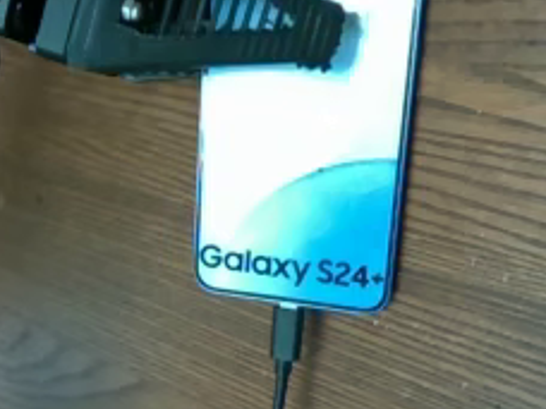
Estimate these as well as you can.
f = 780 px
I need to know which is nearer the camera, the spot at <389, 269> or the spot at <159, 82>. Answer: The spot at <389, 269>
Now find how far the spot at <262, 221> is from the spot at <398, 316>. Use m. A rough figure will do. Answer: 0.06 m
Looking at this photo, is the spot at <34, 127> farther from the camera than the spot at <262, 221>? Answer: Yes
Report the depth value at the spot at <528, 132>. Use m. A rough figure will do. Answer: 0.25 m
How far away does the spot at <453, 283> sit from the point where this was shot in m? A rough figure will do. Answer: 0.27 m
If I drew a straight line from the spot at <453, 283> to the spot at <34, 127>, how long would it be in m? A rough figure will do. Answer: 0.25 m
